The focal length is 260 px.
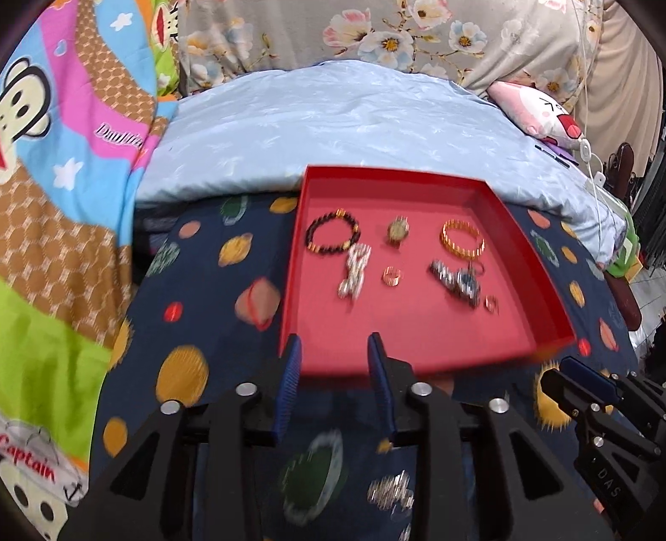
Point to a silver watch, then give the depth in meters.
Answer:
[456, 282], 0.223 meters

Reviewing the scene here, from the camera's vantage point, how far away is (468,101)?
2.456 feet

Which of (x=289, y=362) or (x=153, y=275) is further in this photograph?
(x=153, y=275)

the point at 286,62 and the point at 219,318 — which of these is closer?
the point at 219,318

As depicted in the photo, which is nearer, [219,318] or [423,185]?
[219,318]

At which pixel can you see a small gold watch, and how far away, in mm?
(398,231), 260 mm

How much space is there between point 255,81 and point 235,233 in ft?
2.422

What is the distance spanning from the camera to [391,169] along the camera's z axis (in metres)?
0.292

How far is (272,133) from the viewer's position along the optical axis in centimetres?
38.4

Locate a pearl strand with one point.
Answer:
(353, 272)

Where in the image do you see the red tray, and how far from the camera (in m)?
(520,234), 0.230 m

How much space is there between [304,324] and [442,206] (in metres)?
0.244

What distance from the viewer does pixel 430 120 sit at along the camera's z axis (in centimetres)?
50.2

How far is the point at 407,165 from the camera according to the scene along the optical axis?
0.330 meters

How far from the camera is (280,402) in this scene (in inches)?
2.99

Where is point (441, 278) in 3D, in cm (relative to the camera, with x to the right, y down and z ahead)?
(10.6, 0.8, 23.9)

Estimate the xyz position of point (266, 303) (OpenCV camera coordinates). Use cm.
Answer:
(-5.9, 2.9, 22.3)

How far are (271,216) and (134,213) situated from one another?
0.219m

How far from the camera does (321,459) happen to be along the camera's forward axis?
5.60 inches

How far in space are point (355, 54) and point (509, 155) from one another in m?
0.727

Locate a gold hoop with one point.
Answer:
(391,277)

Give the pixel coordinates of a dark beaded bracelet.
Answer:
[332, 237]

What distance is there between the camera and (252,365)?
0.610ft
